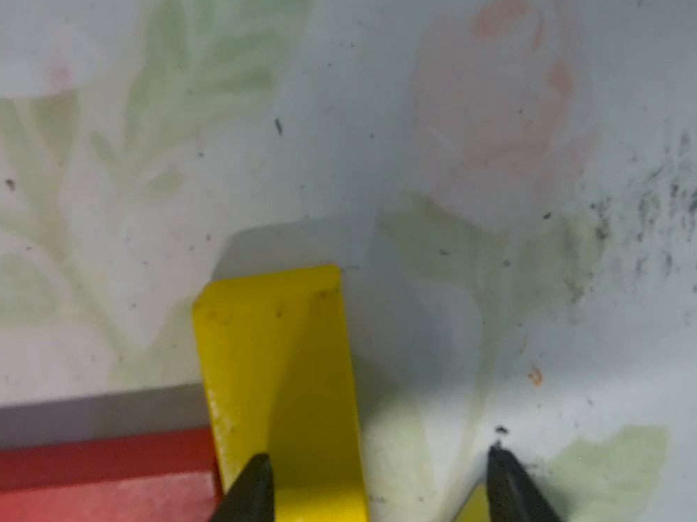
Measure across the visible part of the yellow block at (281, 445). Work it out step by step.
True span ~ 3.0 cm
Edge pixels: (217, 454), (358, 435)
Apparent span = sqrt((358 - 217)**2 + (454 - 435)**2) = 142 px
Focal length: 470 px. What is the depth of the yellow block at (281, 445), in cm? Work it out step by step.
Depth = focal length * true span / apparent span = 470 * 3.0 / 142 = 9.9 cm
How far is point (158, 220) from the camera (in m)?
0.104
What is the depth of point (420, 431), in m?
0.116
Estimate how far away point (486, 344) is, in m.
0.114
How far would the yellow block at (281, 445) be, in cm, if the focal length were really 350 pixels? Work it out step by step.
Depth = focal length * true span / apparent span = 350 * 3.0 / 142 = 7.4 cm
